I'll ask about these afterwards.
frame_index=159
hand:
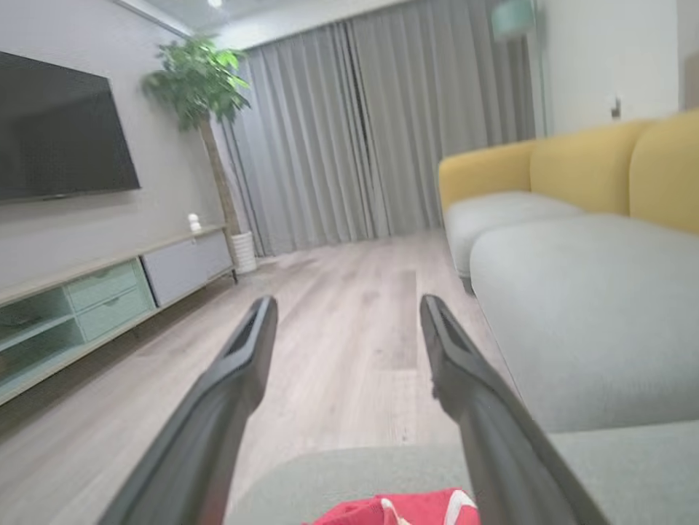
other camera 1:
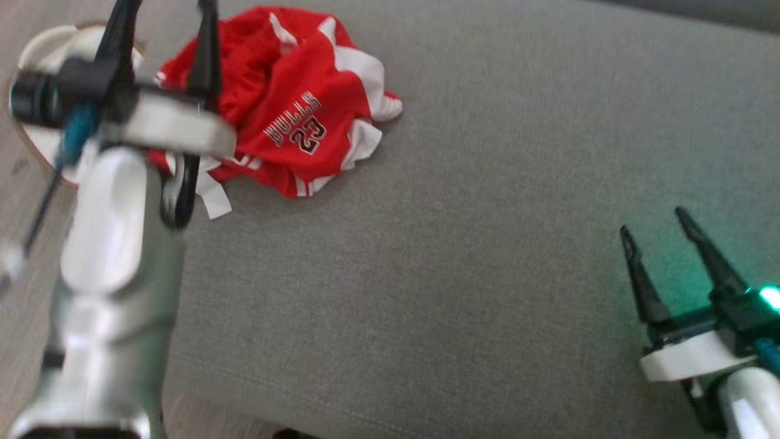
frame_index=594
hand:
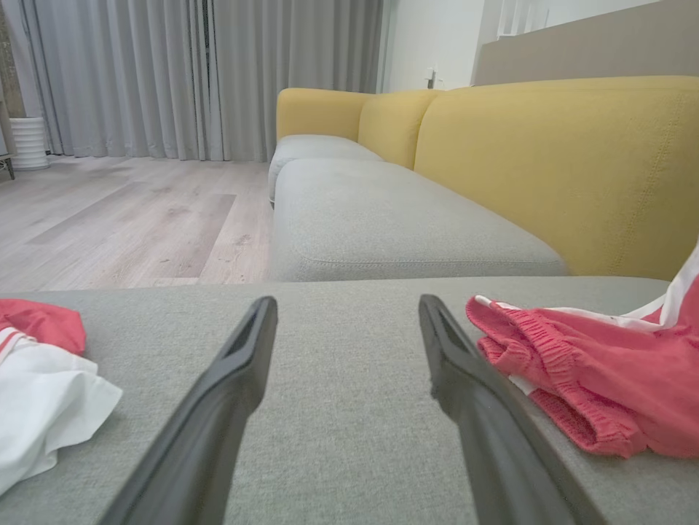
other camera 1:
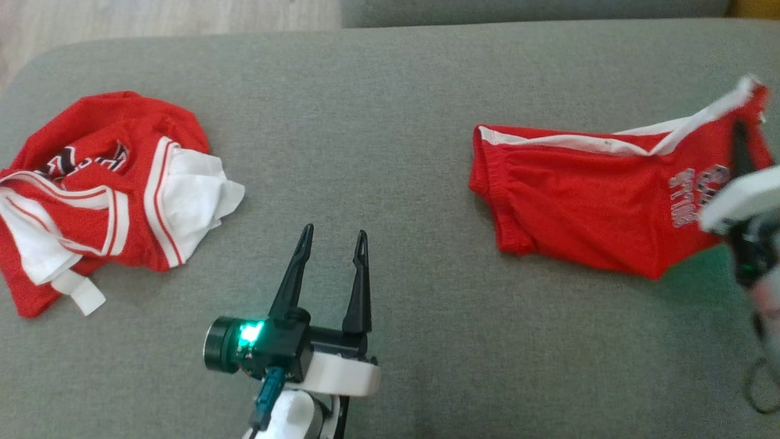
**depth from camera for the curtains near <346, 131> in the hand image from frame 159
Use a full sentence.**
The camera is separated from the curtains near <346, 131> in the hand image from frame 159 by 3.6 m.

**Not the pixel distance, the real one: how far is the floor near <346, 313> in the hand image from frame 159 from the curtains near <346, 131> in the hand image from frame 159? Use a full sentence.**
The distance separating the floor near <346, 313> in the hand image from frame 159 and the curtains near <346, 131> in the hand image from frame 159 is roughly 2.3 m.

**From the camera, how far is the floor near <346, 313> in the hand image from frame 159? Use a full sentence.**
The distance from the camera to the floor near <346, 313> in the hand image from frame 159 is 1.9 m.

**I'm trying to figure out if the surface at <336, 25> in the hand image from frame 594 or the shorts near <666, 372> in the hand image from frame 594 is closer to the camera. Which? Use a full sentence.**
Of the surface at <336, 25> in the hand image from frame 594 and the shorts near <666, 372> in the hand image from frame 594, nearest the camera position is the shorts near <666, 372> in the hand image from frame 594.

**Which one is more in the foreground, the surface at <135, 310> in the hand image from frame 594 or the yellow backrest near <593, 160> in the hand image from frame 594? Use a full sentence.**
From the camera's viewpoint, the closer of the surface at <135, 310> in the hand image from frame 594 and the yellow backrest near <593, 160> in the hand image from frame 594 is the surface at <135, 310> in the hand image from frame 594.

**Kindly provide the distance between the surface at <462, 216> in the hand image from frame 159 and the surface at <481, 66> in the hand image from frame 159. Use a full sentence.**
The actual distance between the surface at <462, 216> in the hand image from frame 159 and the surface at <481, 66> in the hand image from frame 159 is close to 2.1 m.

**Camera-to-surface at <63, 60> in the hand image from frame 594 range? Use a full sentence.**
From the lens, the surface at <63, 60> in the hand image from frame 594 is about 2.9 m away.

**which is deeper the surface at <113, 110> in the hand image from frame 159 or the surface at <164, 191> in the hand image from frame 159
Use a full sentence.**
When the surface at <113, 110> in the hand image from frame 159 and the surface at <164, 191> in the hand image from frame 159 are compared by camera distance, the farther is the surface at <164, 191> in the hand image from frame 159.

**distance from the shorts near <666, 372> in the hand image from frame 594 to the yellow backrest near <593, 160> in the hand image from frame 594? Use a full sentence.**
The vector from the shorts near <666, 372> in the hand image from frame 594 to the yellow backrest near <593, 160> in the hand image from frame 594 has a length of 0.6 m.

